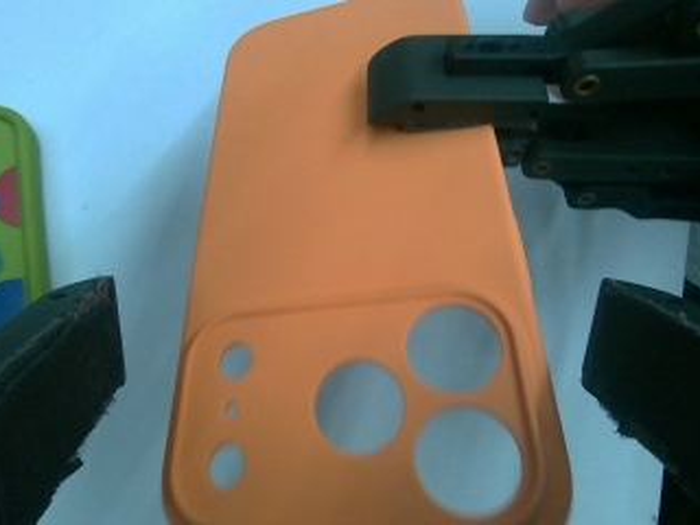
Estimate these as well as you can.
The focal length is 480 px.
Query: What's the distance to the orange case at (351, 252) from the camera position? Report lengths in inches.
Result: 4.7 inches
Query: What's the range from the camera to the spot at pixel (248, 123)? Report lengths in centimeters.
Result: 14.6 centimeters
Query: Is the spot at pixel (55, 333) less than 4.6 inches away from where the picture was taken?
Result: yes
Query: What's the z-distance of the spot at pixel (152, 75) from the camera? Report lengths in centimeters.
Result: 22.6 centimeters
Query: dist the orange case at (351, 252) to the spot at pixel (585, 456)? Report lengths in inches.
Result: 5.7 inches
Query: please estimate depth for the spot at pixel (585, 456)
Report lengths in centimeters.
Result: 19.7 centimeters
